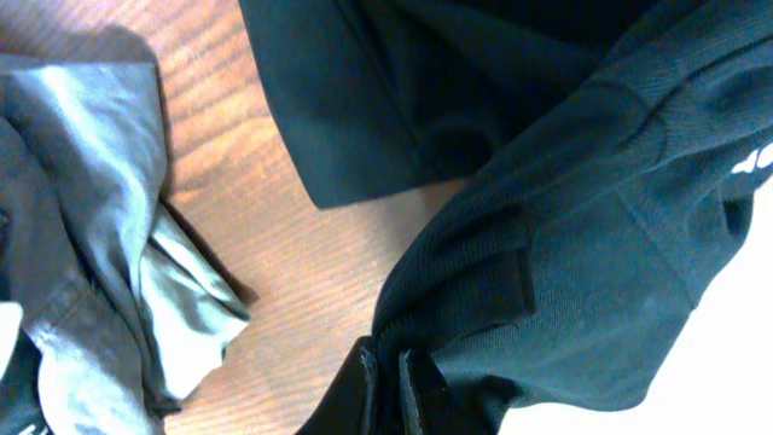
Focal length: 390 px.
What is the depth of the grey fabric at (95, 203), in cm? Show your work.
True span ≈ 20.2 cm
Endpoints: (53, 66), (161, 413)
Span in the image = √((161 − 53)² + (413 − 66)²) = 363 px
Depth = focal length × true span / span in the image = 390 × 20.2 / 363 = 21.7 cm
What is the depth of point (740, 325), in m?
0.163
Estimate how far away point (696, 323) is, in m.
0.167
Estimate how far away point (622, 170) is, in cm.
11.3
